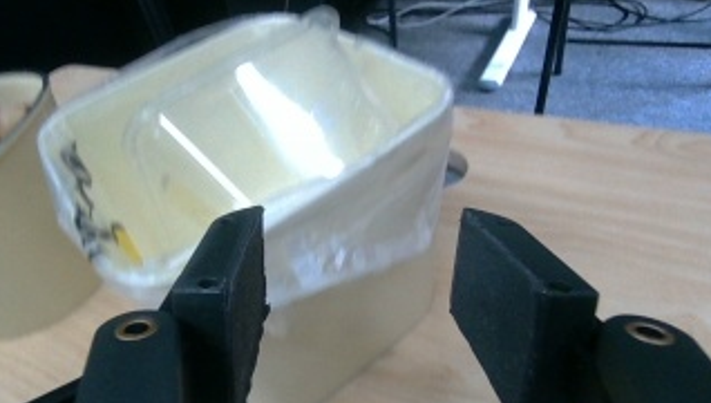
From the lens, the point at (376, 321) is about 25.1 cm away.
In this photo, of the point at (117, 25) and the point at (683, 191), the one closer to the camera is the point at (683, 191).
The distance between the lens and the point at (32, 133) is 27.3 cm.
